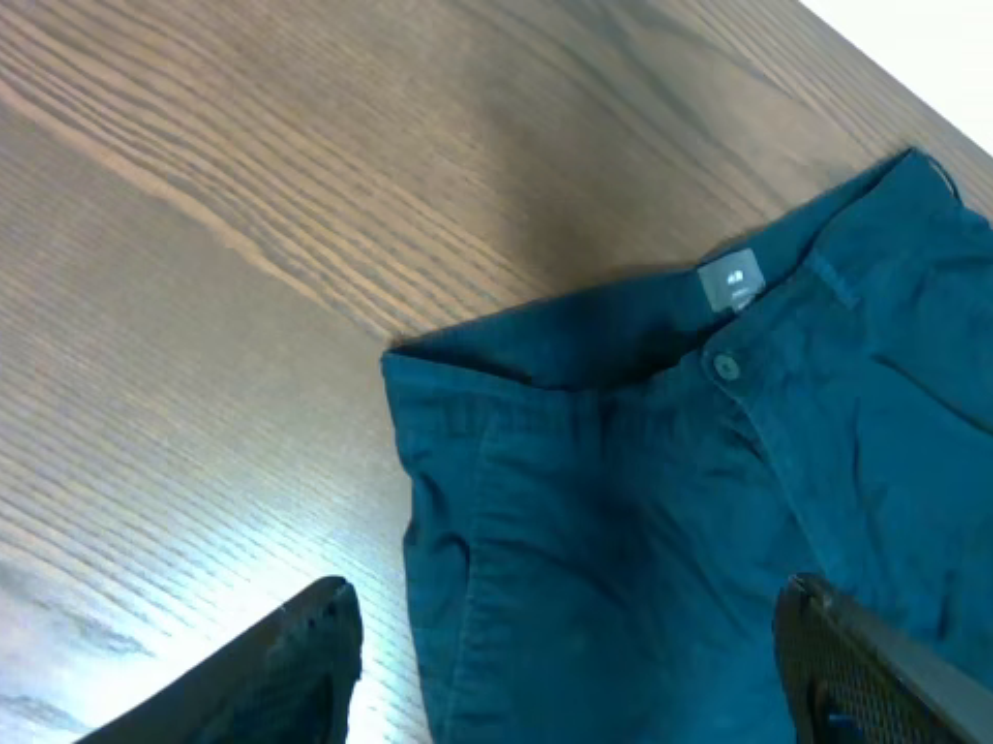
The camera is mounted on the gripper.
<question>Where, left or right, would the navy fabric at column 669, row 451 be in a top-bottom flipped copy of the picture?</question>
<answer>right</answer>
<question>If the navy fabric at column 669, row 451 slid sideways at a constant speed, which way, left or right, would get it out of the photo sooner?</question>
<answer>right</answer>
